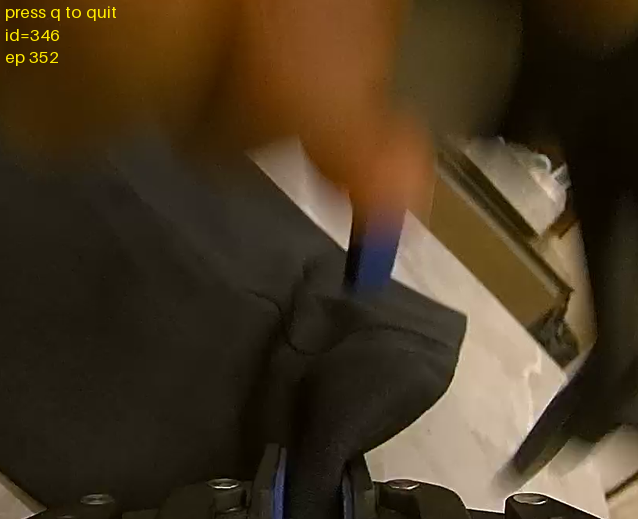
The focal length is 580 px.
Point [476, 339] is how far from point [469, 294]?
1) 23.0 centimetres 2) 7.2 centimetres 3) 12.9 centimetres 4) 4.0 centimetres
2
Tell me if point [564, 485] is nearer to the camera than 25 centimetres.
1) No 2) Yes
1
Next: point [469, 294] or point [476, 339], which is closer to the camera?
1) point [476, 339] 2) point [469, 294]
1
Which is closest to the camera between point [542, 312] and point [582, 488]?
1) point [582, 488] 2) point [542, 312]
1
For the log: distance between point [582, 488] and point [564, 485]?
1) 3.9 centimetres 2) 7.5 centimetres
1
